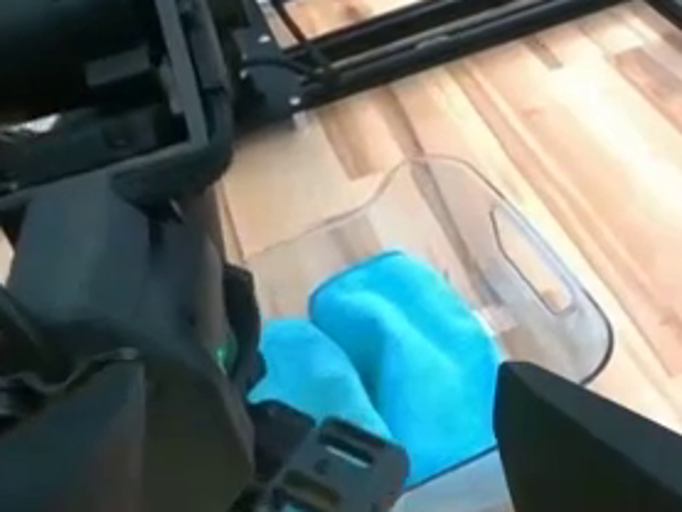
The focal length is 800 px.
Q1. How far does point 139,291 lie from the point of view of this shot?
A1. 17.8 centimeters

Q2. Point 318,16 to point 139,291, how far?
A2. 63.1 centimeters

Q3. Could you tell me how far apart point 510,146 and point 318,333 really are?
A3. 24.3 centimeters

